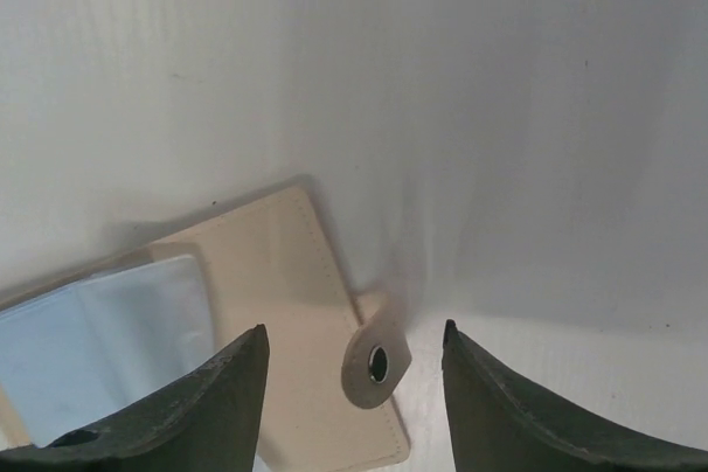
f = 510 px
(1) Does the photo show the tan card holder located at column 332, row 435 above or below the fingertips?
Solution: below
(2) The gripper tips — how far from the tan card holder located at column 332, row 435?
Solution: 5.6 cm
